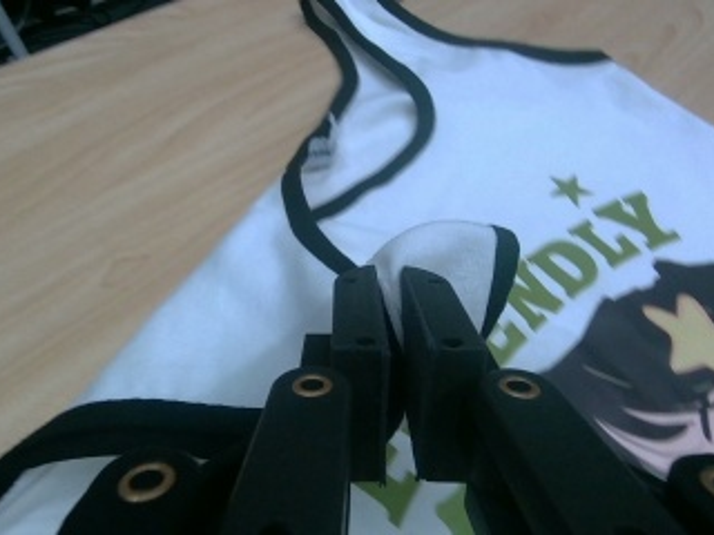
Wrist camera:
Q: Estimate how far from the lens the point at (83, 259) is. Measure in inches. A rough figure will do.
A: Roughly 8 inches.
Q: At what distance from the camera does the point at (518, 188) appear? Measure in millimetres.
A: Roughly 222 millimetres.
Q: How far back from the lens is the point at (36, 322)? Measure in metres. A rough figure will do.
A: Roughly 0.18 metres.
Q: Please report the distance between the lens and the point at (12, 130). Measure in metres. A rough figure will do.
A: Roughly 0.25 metres.
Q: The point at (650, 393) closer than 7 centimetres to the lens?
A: No.
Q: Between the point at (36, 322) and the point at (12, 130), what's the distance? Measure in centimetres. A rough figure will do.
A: Roughly 13 centimetres.
